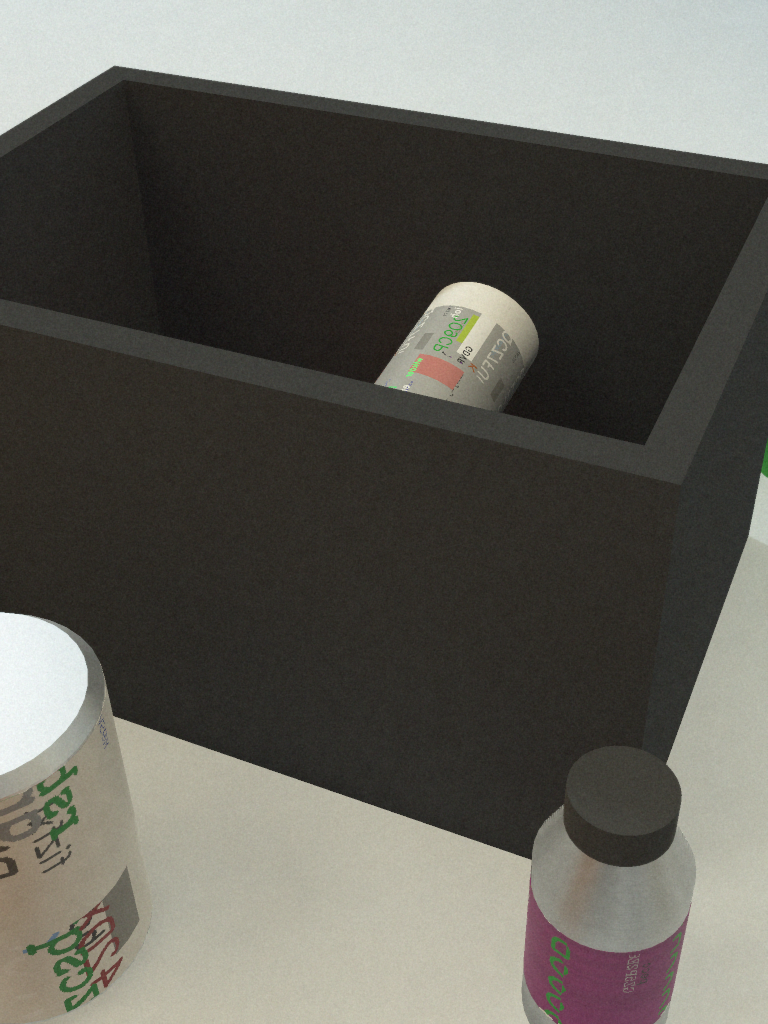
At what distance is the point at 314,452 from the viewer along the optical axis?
14.94 inches

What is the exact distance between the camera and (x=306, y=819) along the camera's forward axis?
0.465 metres

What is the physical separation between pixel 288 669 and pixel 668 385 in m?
0.204

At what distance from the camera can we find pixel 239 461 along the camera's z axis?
39.4 centimetres

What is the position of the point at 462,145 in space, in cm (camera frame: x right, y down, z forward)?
(3.0, -14.2, 51.2)

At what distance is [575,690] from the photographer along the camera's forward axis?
0.392 metres

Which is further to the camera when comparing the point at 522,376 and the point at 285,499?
the point at 522,376

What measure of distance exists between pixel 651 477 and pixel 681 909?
0.385 feet

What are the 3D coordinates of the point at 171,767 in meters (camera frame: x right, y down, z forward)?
(-0.078, 0.094, 0.485)

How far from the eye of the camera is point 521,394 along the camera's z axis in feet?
1.871

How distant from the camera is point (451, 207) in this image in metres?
0.531

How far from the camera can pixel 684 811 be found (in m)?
0.464

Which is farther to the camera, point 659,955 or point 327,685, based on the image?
point 327,685

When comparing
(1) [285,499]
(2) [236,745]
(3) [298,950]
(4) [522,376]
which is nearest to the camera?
(1) [285,499]

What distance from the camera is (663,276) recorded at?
510 mm

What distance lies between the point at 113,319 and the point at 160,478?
8.10 inches

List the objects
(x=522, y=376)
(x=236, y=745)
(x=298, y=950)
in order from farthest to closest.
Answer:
1. (x=522, y=376)
2. (x=236, y=745)
3. (x=298, y=950)

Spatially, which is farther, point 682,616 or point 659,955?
point 682,616

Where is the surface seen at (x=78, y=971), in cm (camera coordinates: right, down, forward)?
(-9.2, 13.8, 39.6)

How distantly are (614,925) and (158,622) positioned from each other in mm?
191

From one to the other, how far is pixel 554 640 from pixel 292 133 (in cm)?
26.3

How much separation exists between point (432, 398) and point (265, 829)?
180mm

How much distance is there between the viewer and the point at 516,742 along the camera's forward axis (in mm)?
417
